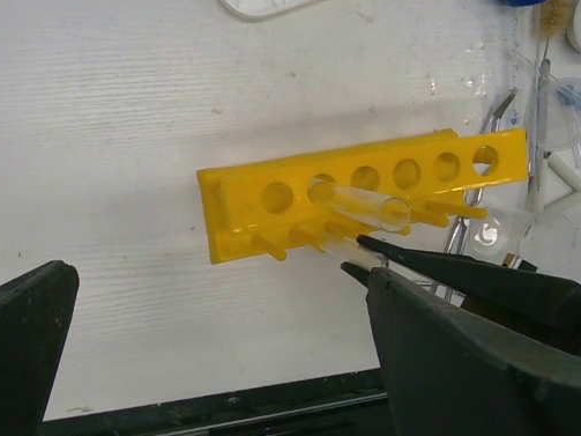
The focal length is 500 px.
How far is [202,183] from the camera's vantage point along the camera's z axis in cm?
40.2

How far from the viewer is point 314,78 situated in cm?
42.6

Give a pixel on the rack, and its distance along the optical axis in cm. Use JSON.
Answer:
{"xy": [241, 206], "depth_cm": 32.7}

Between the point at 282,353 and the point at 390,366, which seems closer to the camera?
the point at 390,366

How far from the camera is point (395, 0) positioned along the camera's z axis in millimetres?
440

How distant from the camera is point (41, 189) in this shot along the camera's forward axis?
36.9cm

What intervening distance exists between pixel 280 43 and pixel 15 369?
14.18 inches

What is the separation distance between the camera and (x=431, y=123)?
1.528 ft

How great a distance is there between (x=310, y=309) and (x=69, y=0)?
32.0 cm

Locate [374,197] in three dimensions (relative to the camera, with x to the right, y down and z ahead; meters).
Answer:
(0.049, -0.012, 0.302)

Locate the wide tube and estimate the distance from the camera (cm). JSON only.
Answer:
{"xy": [362, 204], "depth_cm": 30.7}

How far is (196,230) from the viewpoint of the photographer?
411 millimetres

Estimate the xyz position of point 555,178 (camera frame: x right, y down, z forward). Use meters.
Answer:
(0.255, -0.038, 0.514)

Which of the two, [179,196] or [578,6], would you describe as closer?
[179,196]

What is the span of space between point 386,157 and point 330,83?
110 millimetres

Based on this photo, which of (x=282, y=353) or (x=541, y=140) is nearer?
(x=282, y=353)

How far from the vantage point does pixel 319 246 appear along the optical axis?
35.8cm

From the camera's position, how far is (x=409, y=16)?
1.464ft

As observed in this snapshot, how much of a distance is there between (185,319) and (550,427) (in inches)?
14.85
